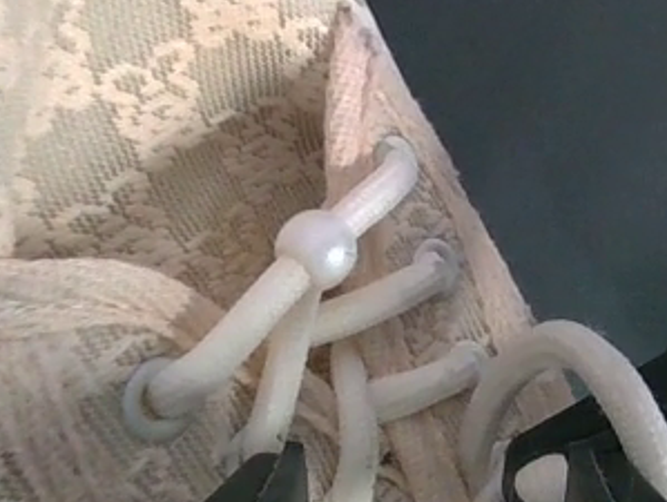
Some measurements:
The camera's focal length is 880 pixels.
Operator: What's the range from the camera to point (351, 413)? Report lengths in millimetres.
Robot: 109 millimetres
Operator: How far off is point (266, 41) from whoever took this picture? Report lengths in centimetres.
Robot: 11.8 centimetres
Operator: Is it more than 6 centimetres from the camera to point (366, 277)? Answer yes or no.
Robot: Yes
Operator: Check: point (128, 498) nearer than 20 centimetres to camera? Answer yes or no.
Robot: Yes
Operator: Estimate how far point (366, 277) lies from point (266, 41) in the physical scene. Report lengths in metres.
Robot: 0.034 metres
